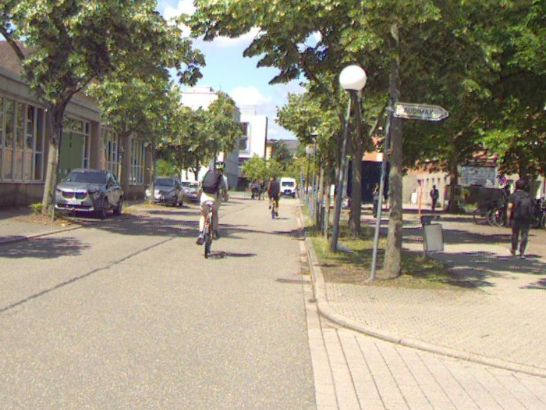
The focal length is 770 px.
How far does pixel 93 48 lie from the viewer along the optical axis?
19.9 meters

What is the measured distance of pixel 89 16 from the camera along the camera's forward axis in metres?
19.3

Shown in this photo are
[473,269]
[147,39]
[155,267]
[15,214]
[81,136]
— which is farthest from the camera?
[81,136]

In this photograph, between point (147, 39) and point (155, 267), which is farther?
point (147, 39)

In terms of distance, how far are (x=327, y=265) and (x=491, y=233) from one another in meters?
11.4

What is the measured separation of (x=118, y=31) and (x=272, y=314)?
12.5 metres

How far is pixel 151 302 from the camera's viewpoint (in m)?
8.41

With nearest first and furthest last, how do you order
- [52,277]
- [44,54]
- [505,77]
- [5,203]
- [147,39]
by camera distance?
[52,277], [147,39], [44,54], [5,203], [505,77]

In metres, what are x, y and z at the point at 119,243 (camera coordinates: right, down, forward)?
(-2.91, 0.71, 14.42)

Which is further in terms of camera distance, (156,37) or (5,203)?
(5,203)

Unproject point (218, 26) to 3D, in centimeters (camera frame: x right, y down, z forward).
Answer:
(-162, -498, 2244)

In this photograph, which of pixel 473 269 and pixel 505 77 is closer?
pixel 473 269

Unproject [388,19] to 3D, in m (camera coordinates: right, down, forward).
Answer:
(1.74, -2.80, 12.74)

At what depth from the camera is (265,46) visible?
24.4m

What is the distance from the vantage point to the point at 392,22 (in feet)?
42.2

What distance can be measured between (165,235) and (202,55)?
23.7ft

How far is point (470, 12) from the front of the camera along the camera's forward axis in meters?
13.8

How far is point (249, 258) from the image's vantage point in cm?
1401

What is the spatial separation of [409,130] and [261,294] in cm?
3806

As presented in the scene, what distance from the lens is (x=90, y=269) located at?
10580mm

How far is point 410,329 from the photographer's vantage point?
26.2ft

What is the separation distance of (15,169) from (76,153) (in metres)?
8.99

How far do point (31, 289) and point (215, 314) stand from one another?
83.3 inches
